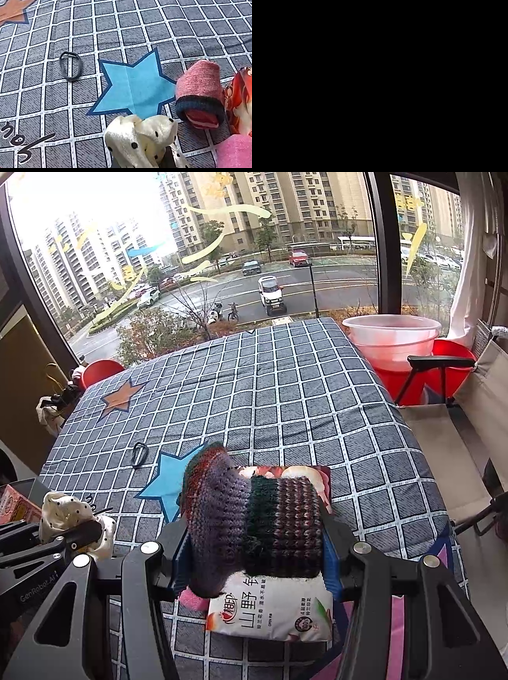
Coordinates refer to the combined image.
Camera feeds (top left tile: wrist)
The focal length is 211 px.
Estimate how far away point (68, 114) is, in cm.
24.7
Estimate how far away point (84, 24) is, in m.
0.33
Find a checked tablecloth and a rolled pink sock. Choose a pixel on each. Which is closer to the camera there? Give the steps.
Checked tablecloth: pixel (133, 11), depth ≈ 34.8 cm
Rolled pink sock: pixel (200, 94), depth ≈ 20.8 cm
Depths: 20.8 < 34.8
Answer: rolled pink sock
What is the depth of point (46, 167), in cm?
21.6
